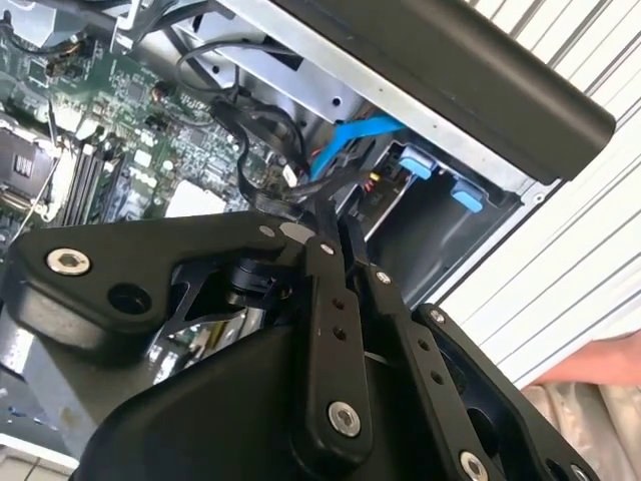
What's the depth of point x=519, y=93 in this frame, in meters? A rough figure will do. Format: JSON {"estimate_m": 0.16}
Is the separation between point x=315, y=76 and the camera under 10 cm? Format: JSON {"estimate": false}
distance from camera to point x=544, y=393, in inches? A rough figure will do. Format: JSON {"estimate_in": 27}
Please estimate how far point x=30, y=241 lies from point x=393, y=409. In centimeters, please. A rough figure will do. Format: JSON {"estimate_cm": 8}
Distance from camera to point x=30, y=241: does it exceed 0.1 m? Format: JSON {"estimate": false}
